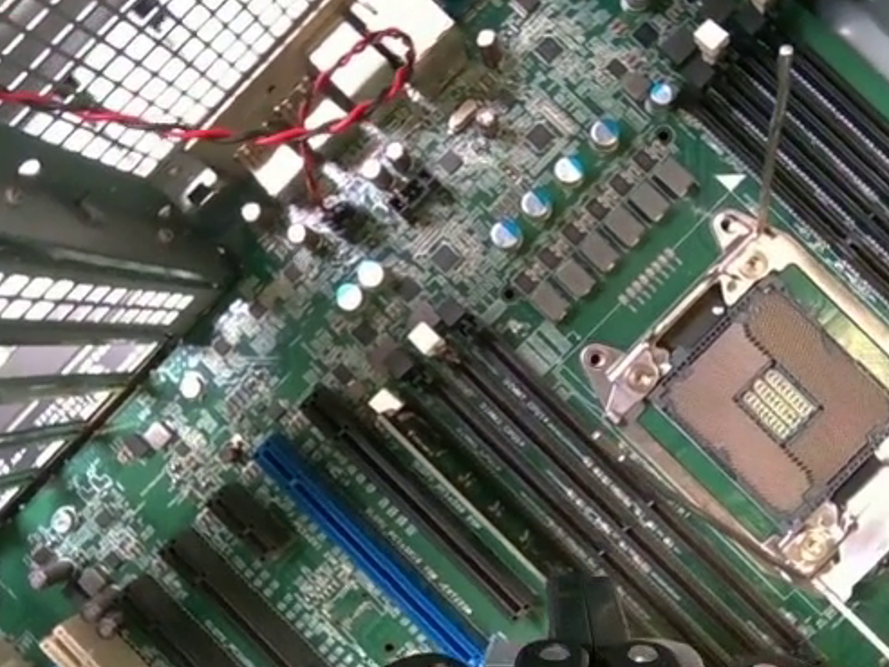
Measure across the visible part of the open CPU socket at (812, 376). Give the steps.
Actual size ≈ 6.5 cm
Endpoints: (719, 470), (875, 314)
Size in pixels = √((875 − 719)² + (470 − 314)²) = 221 px
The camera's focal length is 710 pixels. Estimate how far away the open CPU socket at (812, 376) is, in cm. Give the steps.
Distance from the camera = focal length × actual size / size in pixels = 710 × 6.5 / 221 = 20.9 cm
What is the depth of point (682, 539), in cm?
20.6
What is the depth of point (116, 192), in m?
0.18
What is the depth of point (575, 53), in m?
0.21
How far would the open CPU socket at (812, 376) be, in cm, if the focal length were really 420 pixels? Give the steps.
Distance from the camera = focal length × actual size / size in pixels = 420 × 6.5 / 221 = 12.4 cm
